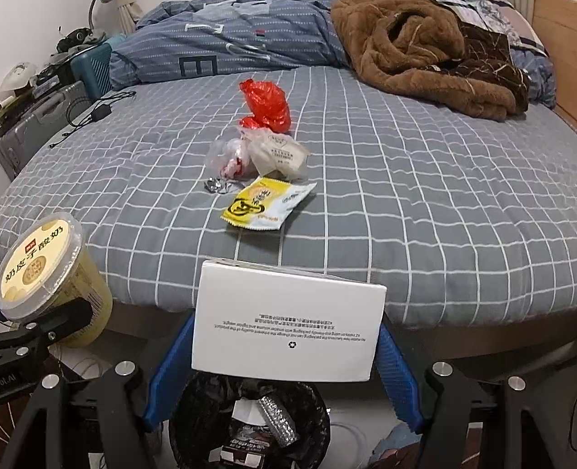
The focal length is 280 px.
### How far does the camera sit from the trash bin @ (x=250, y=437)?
509 mm

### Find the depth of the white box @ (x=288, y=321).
95 mm

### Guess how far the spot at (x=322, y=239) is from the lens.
311 mm

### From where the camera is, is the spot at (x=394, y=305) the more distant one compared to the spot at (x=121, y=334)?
no

